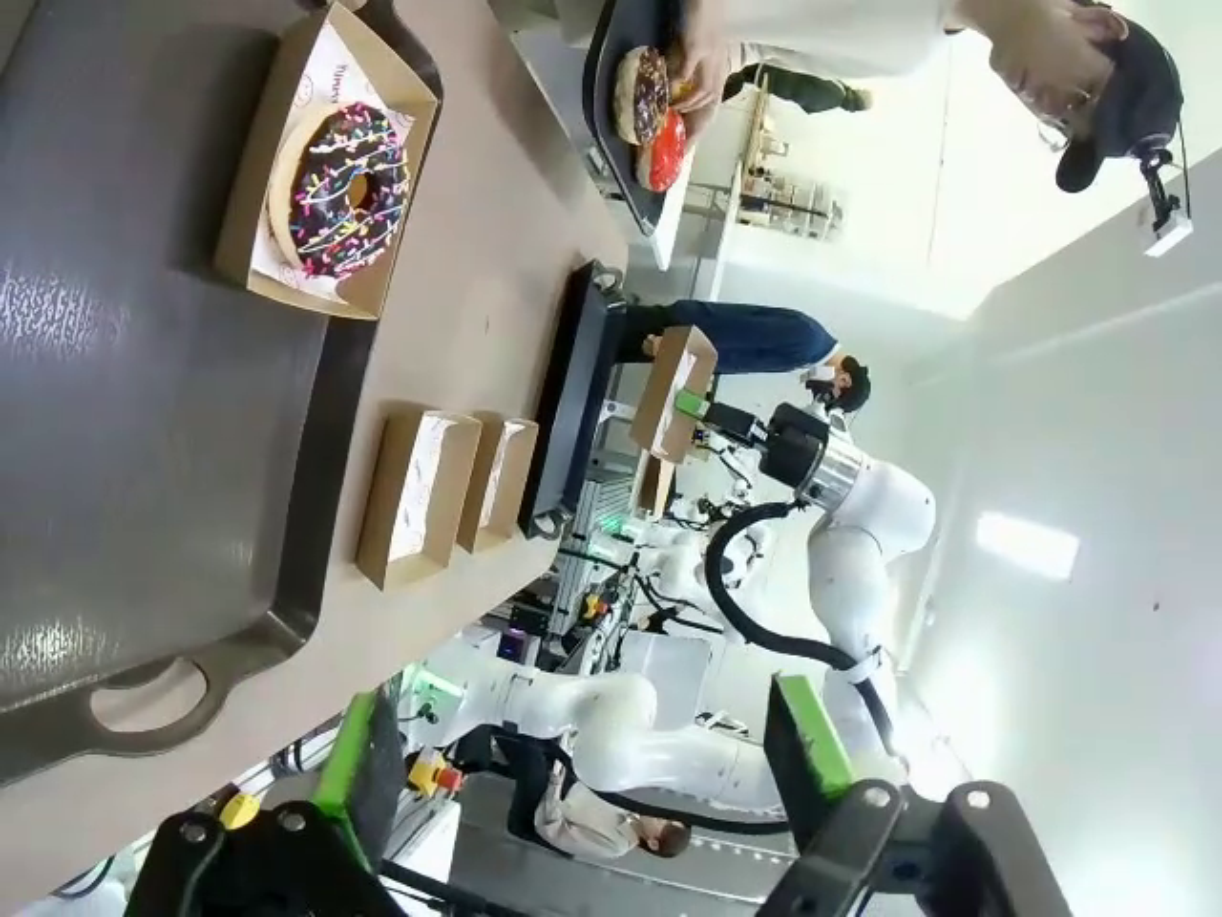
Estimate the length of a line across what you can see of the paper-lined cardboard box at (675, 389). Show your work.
True size ≈ 14.6 cm
Endpoints: (655, 452), (695, 329)
Size in pixels = √((695 - 655)² + (452 - 329)²) = 129 px
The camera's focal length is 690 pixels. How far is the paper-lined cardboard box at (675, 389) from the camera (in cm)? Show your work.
Depth = focal length × true size / size in pixels = 690 × 14.6 / 129 = 78.1 cm
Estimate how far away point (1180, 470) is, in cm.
174.0
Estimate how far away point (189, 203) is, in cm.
26.2
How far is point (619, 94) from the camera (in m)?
0.541
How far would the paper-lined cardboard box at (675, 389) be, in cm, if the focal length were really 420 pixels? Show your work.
Depth = focal length × true size / size in pixels = 420 × 14.6 / 129 = 47.5 cm
